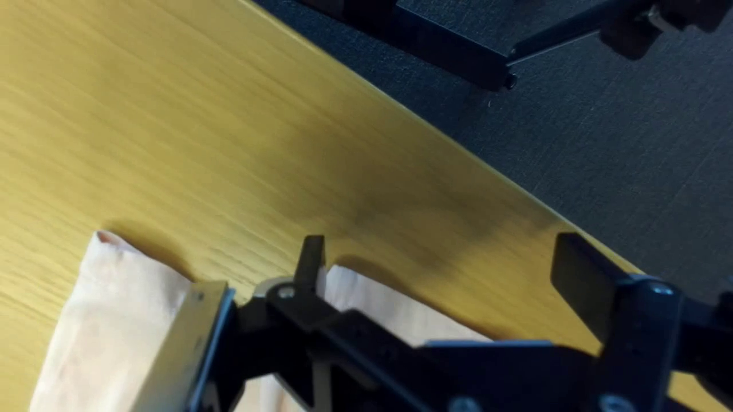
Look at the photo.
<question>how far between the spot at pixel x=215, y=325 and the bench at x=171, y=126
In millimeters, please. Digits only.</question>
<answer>104</answer>
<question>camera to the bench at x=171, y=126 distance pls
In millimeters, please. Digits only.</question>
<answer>171</answer>
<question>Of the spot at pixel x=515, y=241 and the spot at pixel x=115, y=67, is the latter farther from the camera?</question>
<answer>no</answer>
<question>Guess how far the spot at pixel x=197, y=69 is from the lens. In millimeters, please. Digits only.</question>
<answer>166</answer>
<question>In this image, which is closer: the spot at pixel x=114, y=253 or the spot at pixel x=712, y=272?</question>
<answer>spot at pixel x=114, y=253</answer>
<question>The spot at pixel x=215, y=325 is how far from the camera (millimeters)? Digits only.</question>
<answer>99</answer>
